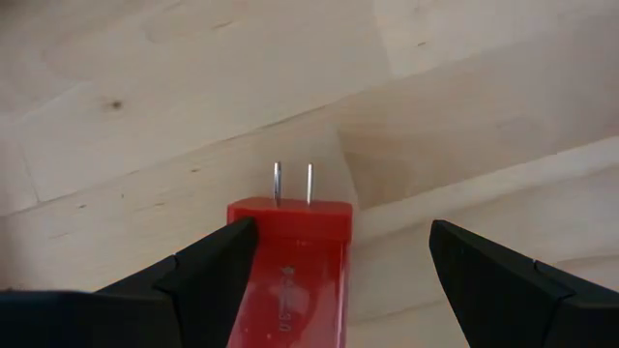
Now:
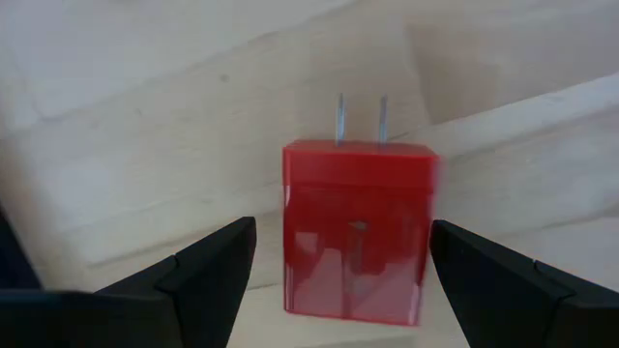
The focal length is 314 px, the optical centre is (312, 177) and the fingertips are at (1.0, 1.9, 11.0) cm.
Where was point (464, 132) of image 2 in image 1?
[387, 214]
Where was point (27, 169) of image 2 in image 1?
[20, 245]
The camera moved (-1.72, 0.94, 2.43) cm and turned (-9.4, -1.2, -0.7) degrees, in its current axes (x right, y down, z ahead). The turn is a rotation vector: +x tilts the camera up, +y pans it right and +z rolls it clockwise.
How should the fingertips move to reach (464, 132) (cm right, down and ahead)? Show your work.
Match in image 1: (387, 214)
Lens distortion: small
With the camera's turn undone = (387, 214) rotated by (9.4, 1.2, 0.7) degrees = (393, 163)
Shift in x = 393 - 464 = -71 px
Pixels from centre = 393 - 312 = 81 px
Depth = (focal length * move right - pixels from centre * move ahead) / shift = (314 * (-1.72) - 81 * 2.43) / (-71) = (-540.08 - 196.83) / (-71) = -736.91 / (-71) = 10.4 cm
Right of the camera = (x - centre x) * depth / focal length = (464 - 312) * 10.4 / 314 = 5.0 cm
Down from the camera = (y - centre y) * depth / focal length = (132 - 177) * 10.4 / 314 = -1.5 cm
From the fingertips = (right, down, depth) - fingertips = (5.0, -1.5, 10.4) - (1.0, 1.9, 11.0) = (4.0, -3.4, -0.6) cm
If I closed now, would that point be between the fingertips? no
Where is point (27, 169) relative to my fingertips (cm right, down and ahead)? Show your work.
Match in image 1: (20, 245)
Lens distortion: small
With the camera's turn undone = (20, 245) rotated by (9.4, 1.2, 0.7) degrees = (37, 188)
Shift in y = 188 - 169 = 19 px
Pixels from centre = 188 - 177 = 11 px
Depth = (focal length * move down - pixels from centre * move ahead) / shift = (314 * 0.94 - 11 * 2.43) / 19 = (295.16 - 26.73) / 19 = 268.43 / 19 = 14.1 cm
Right of the camera ≈ -13.0 cm
Down from the camera ≈ -0.3 cm
From the fingertips = (right, down, depth) - fingertips = (-13.0, -0.3, 14.1) - (1.0, 1.9, 11.0) = (-14.0, -2.2, 3.1) cm
If I closed now, would that point be between the fingertips? no
